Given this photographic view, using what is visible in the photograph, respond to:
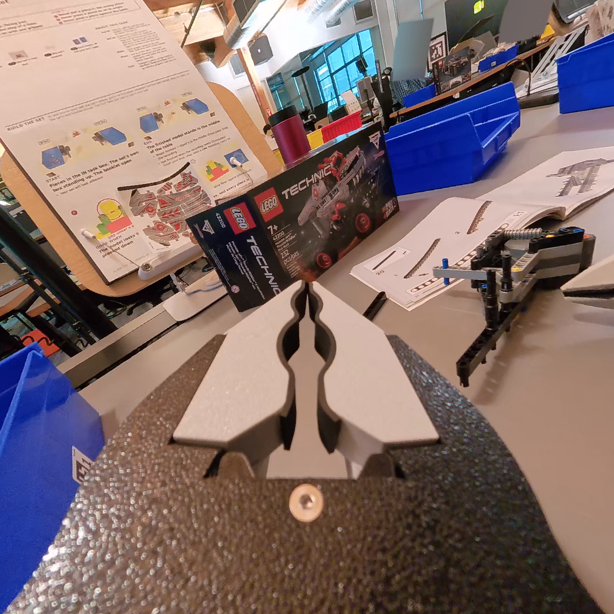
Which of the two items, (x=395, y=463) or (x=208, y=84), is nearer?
(x=395, y=463)

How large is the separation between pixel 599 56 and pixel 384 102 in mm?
3350

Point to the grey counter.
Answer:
(514, 447)

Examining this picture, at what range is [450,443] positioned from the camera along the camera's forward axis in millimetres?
63

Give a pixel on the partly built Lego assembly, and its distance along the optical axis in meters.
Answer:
[506,273], 0.176 meters

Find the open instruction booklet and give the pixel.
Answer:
(478, 233)

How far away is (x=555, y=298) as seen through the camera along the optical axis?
0.207m

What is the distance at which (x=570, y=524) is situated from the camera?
0.111 meters

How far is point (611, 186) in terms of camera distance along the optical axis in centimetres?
29.3

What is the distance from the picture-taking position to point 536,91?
33.12 inches

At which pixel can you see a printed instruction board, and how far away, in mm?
(96, 126), 391 mm

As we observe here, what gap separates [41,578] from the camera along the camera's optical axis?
4.3 cm

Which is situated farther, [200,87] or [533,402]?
[200,87]

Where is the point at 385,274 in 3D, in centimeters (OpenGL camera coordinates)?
(9.3, 3.8, -32.7)

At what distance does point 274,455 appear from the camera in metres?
0.190

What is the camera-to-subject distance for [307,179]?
0.353 metres

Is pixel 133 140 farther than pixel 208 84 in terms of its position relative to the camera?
No

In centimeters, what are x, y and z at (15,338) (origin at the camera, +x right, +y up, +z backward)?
(-154.3, -17.2, -147.2)

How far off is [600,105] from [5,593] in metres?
0.933

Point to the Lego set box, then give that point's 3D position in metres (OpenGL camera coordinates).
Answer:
[300, 230], at (-0.009, 0.099, -0.359)

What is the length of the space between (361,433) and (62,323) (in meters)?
3.904

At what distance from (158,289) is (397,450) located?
2281 mm
